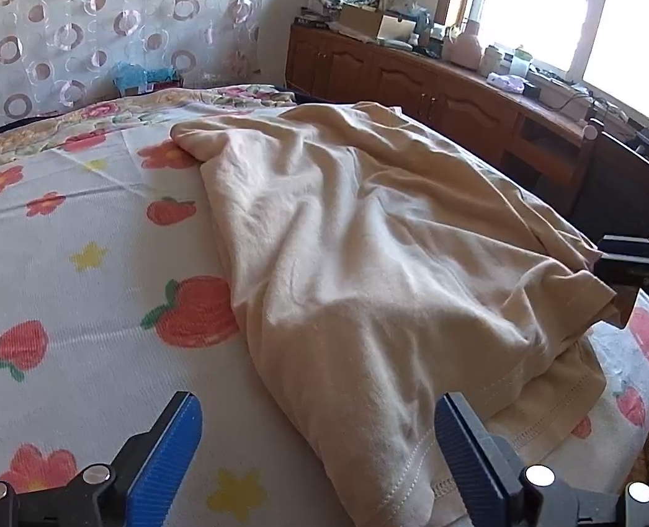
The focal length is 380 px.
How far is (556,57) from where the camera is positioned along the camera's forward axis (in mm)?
1289

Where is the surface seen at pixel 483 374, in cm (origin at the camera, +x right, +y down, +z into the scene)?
(6.6, 4.5, 14.4)

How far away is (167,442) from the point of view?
0.268ft

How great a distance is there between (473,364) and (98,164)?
313mm

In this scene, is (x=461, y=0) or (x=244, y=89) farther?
(x=461, y=0)

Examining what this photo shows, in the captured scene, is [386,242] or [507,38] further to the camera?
[507,38]

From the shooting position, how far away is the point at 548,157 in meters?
1.08

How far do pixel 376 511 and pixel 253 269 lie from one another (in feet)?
0.40

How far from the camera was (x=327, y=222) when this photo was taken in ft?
0.71

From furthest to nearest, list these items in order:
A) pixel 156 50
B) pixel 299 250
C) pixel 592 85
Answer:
pixel 156 50 → pixel 592 85 → pixel 299 250

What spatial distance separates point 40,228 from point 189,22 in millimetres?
1910

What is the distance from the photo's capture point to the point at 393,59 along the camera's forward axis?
147.2cm

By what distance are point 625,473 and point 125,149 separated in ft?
1.44

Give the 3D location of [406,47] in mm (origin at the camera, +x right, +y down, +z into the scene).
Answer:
(369, -989, 1517)

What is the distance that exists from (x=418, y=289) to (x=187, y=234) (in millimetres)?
140

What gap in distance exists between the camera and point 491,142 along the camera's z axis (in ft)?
4.08

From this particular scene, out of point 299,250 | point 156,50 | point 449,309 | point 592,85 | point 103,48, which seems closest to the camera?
point 449,309

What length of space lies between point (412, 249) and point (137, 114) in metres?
1.16

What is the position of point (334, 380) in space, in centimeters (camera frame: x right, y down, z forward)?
(0.3, 3.9, 12.5)

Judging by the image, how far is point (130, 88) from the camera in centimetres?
150.3

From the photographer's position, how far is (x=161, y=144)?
316 mm

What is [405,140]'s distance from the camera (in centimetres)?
30.3

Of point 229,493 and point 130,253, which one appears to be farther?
point 130,253
